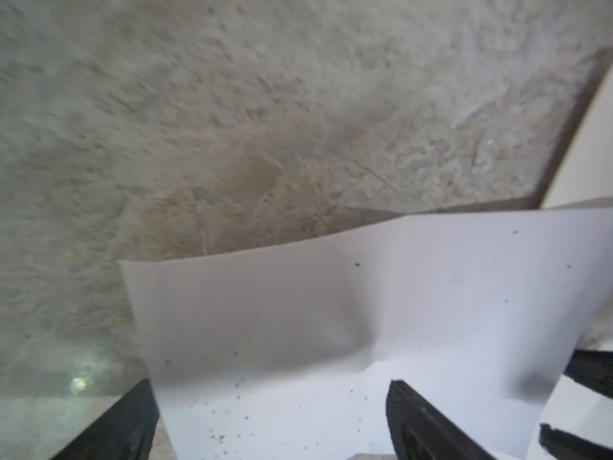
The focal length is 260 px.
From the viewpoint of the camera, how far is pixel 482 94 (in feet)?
0.257

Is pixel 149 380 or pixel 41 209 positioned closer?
pixel 41 209

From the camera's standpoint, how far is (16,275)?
0.061 metres

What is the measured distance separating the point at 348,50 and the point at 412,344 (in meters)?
0.101

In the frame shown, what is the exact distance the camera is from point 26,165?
0.053m

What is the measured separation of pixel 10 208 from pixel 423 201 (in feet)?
0.375

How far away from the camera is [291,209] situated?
0.076 metres

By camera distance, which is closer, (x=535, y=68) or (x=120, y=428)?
(x=120, y=428)

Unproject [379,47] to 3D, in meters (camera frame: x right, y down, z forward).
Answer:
(0.017, -0.040, 0.066)

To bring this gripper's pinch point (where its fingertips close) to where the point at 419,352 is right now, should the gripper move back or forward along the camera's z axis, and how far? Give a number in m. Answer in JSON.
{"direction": "forward", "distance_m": 0.022}

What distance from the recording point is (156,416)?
0.079 m

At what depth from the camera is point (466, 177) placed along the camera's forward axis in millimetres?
88

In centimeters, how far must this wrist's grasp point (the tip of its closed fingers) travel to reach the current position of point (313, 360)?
1.9

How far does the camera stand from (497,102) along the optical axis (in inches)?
3.16

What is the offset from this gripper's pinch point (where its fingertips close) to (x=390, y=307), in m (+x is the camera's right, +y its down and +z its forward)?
(0.043, -0.029, 0.007)

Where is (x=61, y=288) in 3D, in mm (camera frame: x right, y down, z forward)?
(-71, 16, 65)

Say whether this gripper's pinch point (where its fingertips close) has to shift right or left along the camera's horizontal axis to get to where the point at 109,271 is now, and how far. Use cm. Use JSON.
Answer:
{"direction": "left", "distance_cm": 4.4}

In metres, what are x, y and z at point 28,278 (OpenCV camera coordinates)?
(-0.078, 0.012, 0.062)

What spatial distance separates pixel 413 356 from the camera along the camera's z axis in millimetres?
113

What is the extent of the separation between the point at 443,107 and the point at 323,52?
1.43 inches

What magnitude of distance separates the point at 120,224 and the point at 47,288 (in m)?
0.030

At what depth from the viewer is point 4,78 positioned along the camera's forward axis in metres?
0.047

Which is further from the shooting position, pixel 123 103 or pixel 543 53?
pixel 543 53

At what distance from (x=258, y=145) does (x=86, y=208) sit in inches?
1.86

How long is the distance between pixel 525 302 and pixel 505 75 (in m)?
0.081
